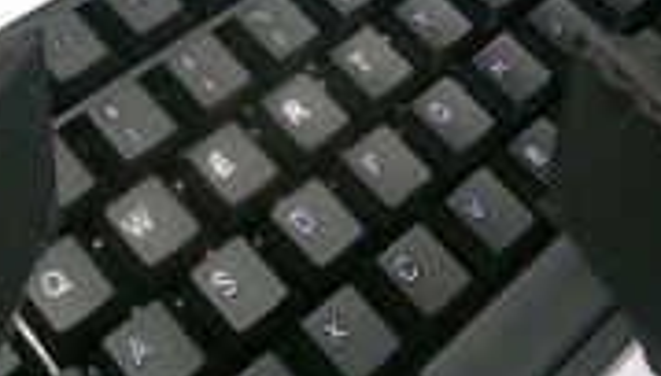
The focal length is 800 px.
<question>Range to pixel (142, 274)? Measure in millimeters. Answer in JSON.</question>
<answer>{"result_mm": 140}</answer>
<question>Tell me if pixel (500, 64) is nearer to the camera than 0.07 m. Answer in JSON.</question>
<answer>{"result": false}</answer>
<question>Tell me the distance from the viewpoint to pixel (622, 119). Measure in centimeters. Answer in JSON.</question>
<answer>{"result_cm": 9.8}</answer>
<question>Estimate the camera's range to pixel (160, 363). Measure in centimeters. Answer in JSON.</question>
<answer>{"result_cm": 13.4}</answer>
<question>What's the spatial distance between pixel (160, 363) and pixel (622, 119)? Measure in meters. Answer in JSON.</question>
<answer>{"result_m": 0.081}</answer>
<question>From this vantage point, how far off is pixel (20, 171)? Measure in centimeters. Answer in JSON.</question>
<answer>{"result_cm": 9.7}</answer>
